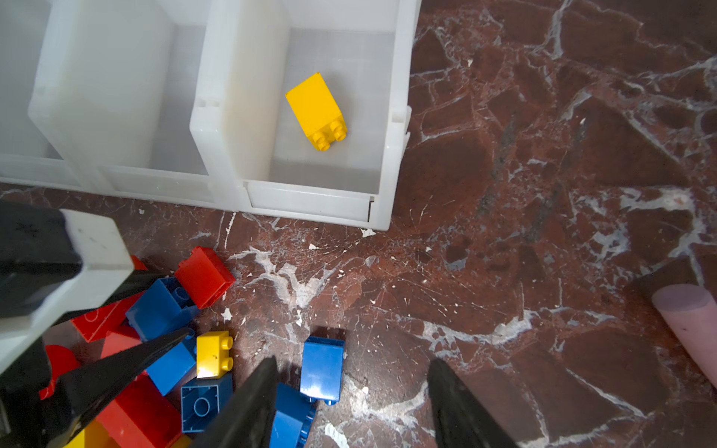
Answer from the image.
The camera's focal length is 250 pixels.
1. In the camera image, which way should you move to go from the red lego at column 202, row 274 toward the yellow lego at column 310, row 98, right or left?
right
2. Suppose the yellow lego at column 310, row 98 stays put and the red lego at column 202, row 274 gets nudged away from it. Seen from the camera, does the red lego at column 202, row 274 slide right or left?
left
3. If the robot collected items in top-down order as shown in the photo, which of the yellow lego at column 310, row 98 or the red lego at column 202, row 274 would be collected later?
the red lego
